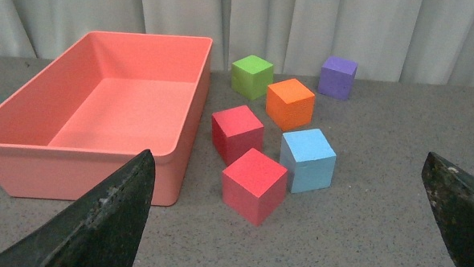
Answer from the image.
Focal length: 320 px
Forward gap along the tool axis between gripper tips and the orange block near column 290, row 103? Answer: I'd say 14.9 inches.
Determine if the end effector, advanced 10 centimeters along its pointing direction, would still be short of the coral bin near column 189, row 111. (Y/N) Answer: Y
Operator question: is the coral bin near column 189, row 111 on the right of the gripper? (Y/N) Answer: N
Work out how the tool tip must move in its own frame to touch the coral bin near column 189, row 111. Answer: It's 4.0 inches left, 6.2 inches down and 11.5 inches forward.
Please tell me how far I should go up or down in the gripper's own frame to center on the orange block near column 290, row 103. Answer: Move 7.8 inches down.
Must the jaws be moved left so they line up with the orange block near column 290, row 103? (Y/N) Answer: N
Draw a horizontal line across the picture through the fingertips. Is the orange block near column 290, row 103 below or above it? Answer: The orange block near column 290, row 103 appears above the fingertips in the picture.
